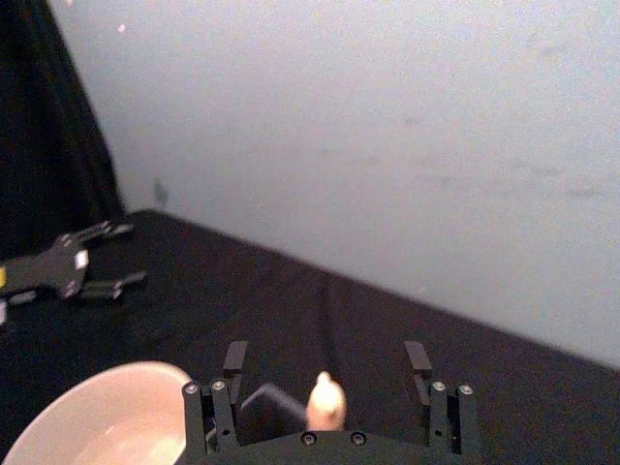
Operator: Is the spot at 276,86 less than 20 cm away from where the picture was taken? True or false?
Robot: false
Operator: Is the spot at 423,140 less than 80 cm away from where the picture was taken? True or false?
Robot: true
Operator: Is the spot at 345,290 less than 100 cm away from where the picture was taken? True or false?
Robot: true
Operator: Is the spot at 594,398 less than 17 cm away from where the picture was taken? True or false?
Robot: false
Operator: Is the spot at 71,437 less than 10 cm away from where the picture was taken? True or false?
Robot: false
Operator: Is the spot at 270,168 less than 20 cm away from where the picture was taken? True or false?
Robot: false
